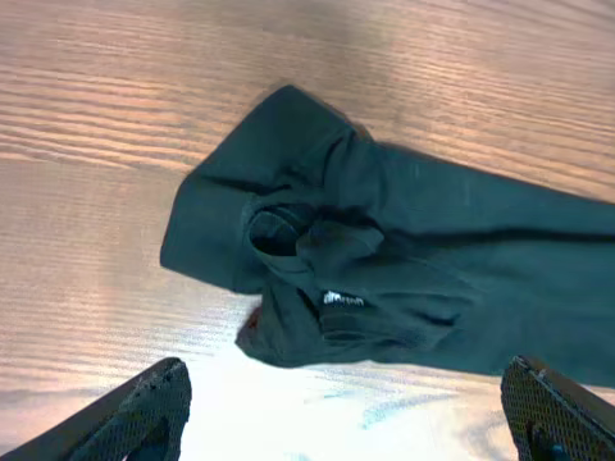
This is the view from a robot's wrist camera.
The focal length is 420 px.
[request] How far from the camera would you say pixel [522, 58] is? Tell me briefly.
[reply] About 40.1 cm from the camera.
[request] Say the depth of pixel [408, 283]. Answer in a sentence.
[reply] The camera is 35.8 cm from pixel [408, 283].
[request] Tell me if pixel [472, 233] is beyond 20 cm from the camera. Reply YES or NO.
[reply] YES
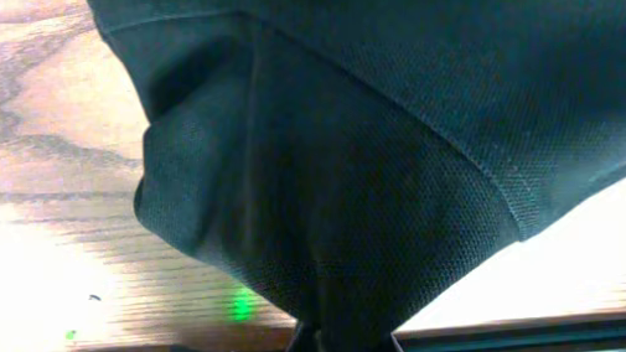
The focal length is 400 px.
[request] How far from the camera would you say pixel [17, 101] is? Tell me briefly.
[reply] About 18.1 cm from the camera.
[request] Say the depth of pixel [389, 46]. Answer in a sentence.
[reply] The camera is 14.8 cm from pixel [389, 46].
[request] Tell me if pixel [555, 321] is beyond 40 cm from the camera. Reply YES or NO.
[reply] NO
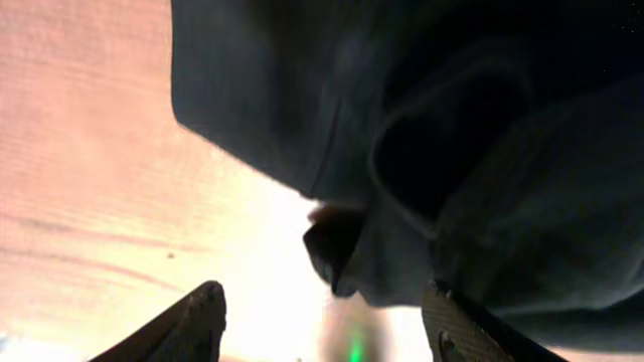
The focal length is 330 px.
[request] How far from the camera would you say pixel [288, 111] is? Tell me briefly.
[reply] About 13.8 cm from the camera.
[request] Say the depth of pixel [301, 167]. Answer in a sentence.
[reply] The camera is 15.4 cm from pixel [301, 167].
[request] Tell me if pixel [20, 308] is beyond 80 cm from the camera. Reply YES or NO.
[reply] NO
